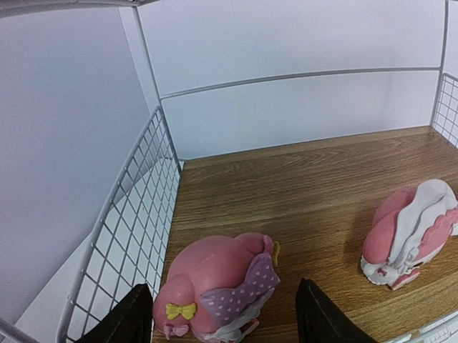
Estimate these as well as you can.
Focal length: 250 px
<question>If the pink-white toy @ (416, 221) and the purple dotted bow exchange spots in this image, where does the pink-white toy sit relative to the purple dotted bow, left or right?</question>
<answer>left</answer>
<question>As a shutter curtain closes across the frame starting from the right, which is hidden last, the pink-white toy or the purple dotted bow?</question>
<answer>the purple dotted bow</answer>
